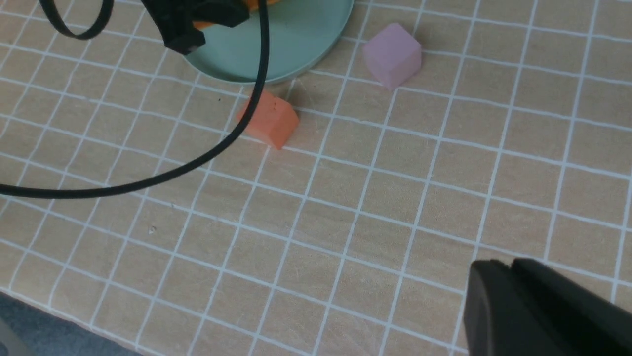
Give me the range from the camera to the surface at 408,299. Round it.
About 13 inches

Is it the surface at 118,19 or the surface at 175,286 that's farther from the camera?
The surface at 118,19

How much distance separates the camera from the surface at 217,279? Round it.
About 15 inches

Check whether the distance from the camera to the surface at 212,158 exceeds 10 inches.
Yes

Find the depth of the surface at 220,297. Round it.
About 15 inches

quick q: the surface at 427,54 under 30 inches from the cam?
Yes

